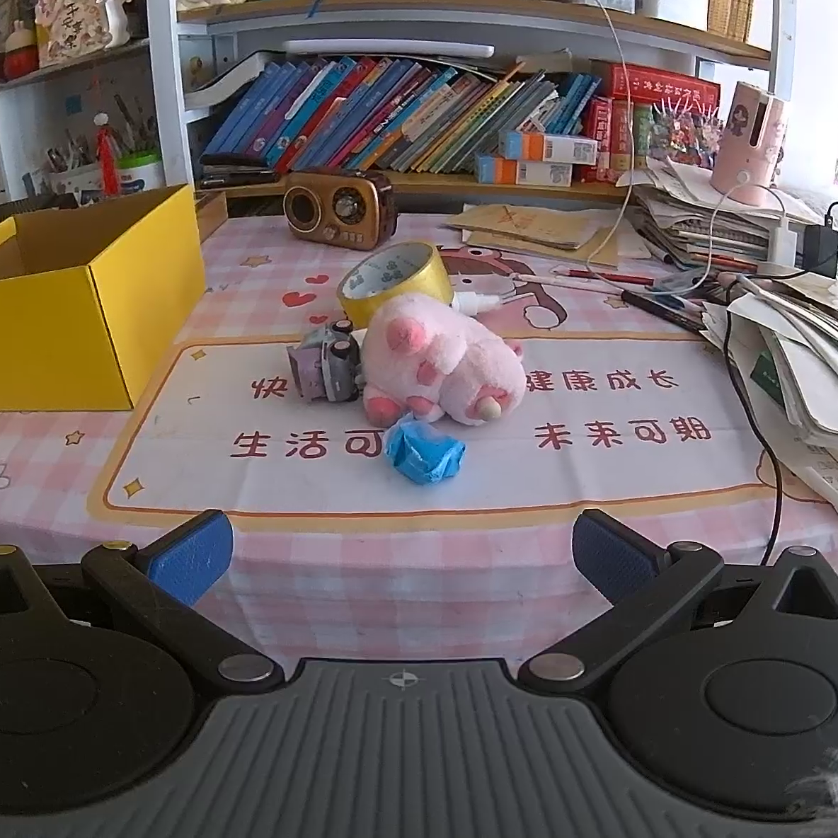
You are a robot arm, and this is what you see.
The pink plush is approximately 3 in in width.
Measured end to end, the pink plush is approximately 4 in.
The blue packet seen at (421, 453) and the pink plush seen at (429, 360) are 2 in apart.
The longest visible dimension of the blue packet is 2 in.
